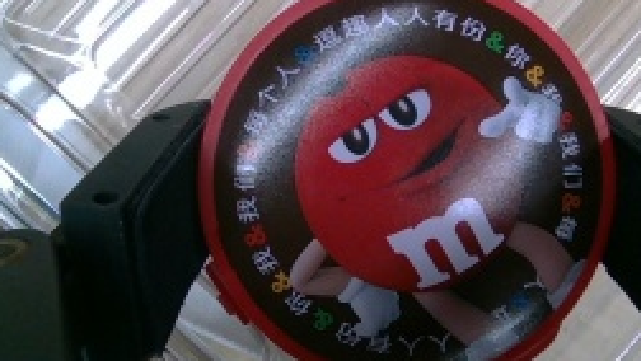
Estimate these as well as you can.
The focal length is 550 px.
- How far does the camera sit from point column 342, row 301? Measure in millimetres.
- 75 millimetres or so.
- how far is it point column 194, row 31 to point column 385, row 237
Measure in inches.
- Around 4.4 inches.
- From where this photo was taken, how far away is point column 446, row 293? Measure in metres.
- 0.074 metres from the camera.
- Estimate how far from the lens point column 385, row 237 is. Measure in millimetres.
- Roughly 73 millimetres.
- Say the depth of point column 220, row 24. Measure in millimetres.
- Approximately 162 millimetres.
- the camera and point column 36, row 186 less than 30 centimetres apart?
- Yes
